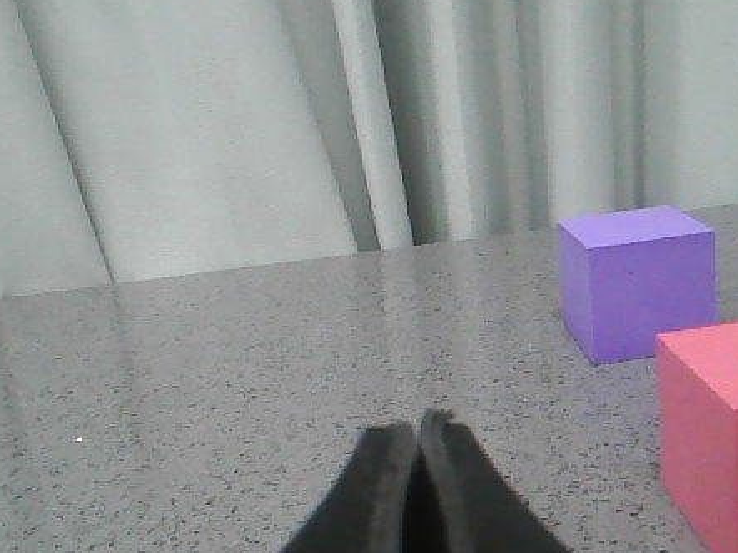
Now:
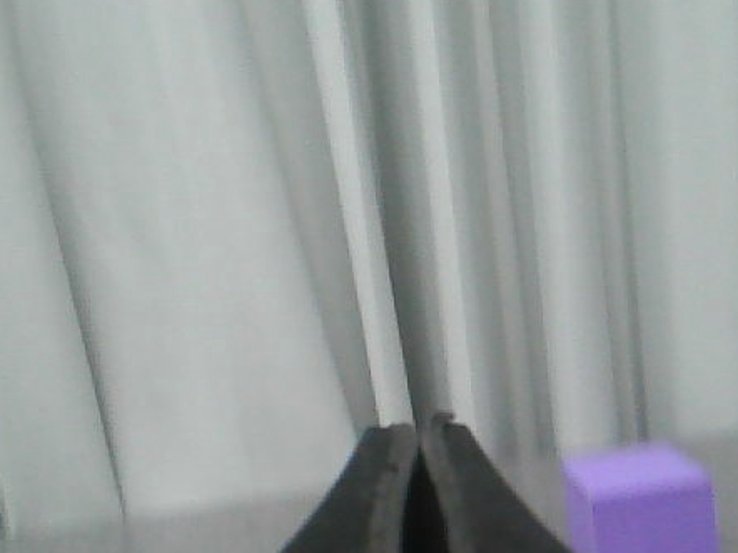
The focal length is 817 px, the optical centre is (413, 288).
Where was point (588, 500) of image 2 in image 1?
[584, 246]
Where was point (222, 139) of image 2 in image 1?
out of view
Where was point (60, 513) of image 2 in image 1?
[48, 280]
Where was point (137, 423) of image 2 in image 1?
[118, 190]
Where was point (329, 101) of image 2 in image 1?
out of view
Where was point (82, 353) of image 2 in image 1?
[52, 114]
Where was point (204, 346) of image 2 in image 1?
[181, 108]
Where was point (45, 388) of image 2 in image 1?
[17, 151]
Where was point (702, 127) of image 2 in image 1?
out of view
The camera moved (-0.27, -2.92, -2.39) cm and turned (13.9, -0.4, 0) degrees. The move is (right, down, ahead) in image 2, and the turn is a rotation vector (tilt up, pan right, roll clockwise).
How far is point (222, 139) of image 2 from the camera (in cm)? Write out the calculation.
Same point in image 1: out of view, so can't triangulate
Estimated depth: about 65.2 cm
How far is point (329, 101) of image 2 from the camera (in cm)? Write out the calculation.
Same point in image 1: out of view, so can't triangulate
Estimated depth: about 64.7 cm
